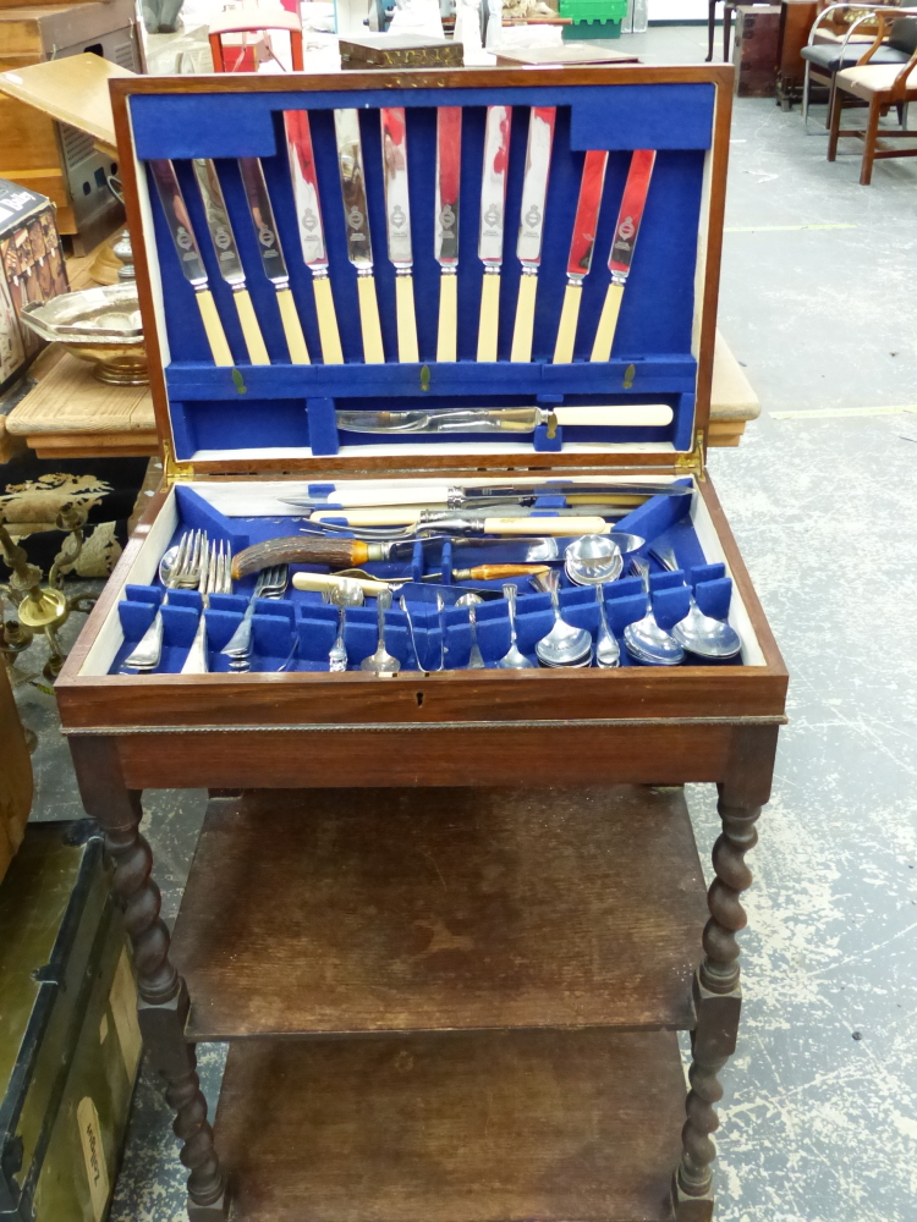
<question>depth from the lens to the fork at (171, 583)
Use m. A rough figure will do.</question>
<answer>It's roughly 1.37 metres from the lens.</answer>
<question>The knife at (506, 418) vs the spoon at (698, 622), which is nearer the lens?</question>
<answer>The spoon is closer to the camera.</answer>
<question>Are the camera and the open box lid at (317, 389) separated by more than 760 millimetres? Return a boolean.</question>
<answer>True</answer>
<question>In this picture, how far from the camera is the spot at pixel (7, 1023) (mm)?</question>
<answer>The spot at pixel (7, 1023) sits about 1344 millimetres away.</answer>
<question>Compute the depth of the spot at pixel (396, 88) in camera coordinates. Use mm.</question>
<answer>I'd say 1344 millimetres.</answer>
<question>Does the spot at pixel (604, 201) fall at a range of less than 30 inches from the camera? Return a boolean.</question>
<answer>False</answer>
